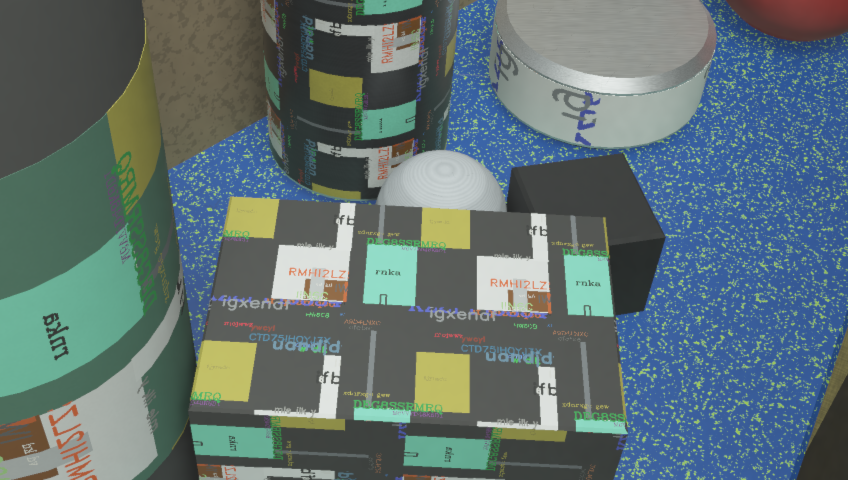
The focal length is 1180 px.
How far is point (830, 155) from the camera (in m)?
0.453
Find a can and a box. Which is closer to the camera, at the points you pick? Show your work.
Can: pixel (602, 67), depth ≈ 42.7 cm
Box: pixel (408, 346), depth ≈ 30.3 cm
Compare the depths: 30.3 < 42.7
Answer: box
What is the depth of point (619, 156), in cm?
38.9
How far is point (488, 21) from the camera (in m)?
0.499
